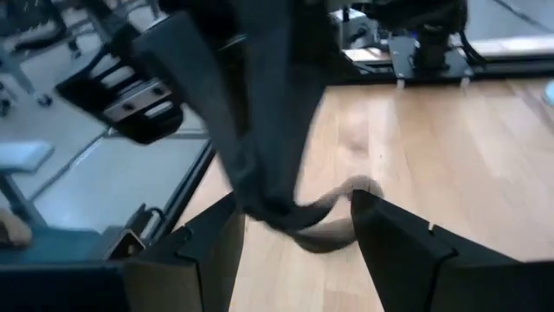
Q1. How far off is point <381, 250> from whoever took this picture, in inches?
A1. 3.3 inches.

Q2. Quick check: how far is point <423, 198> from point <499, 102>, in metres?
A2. 0.254 metres.

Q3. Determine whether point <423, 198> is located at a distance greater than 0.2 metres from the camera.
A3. Yes.

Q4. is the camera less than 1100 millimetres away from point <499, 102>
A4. Yes.

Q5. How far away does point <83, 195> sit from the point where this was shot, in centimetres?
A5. 169.5 centimetres.

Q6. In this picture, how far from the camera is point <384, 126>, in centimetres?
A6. 43.6 centimetres.

